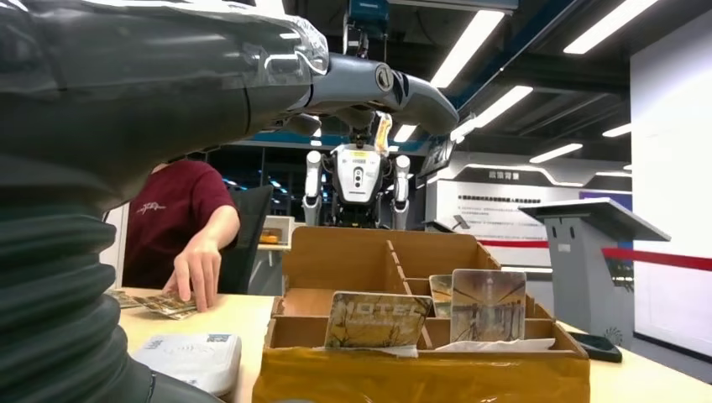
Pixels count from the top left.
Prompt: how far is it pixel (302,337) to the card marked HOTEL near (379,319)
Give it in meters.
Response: About 0.063 m apart.

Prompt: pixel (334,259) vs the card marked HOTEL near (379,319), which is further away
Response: Pixel (334,259), by depth.

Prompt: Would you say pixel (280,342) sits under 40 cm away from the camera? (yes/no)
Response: yes

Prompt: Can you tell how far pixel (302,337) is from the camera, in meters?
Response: About 0.230 m.

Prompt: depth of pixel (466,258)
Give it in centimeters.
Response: Roughly 36.6 cm.

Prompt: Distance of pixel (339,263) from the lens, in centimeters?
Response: Maybe 36.0 cm.

